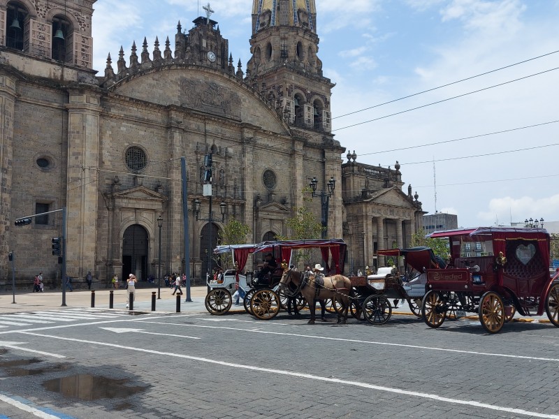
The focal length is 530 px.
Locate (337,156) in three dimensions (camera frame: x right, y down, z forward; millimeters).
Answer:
(5918, -5422, 53719)

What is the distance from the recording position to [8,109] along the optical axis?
104 feet

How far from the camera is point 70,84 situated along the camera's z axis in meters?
34.9

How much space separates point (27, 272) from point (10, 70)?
1220cm

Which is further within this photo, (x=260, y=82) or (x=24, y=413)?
(x=260, y=82)

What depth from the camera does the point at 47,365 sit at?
9.33 m

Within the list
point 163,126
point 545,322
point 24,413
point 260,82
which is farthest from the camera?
point 260,82

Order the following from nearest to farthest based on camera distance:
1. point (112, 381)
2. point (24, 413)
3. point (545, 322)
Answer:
point (24, 413), point (112, 381), point (545, 322)

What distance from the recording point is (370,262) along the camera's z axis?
54.9m

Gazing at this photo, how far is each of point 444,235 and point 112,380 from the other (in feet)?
32.4

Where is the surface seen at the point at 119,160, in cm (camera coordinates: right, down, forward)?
(-1125, -342, 3731)

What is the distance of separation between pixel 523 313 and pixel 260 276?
7.87 meters

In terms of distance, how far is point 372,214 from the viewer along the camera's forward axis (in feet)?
184

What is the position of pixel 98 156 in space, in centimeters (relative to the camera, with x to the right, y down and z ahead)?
(-1232, -365, 3612)

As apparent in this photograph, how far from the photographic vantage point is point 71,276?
3341 centimetres

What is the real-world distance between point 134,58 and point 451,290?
3266 cm

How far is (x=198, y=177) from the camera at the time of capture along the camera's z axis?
41531 mm

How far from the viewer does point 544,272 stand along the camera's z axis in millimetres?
13758

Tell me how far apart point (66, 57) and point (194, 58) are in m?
10.1

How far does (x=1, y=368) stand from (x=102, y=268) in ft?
89.1

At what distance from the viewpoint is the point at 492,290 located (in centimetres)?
1304

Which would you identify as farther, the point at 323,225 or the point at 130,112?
the point at 130,112

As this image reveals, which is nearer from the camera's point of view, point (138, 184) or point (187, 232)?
point (187, 232)
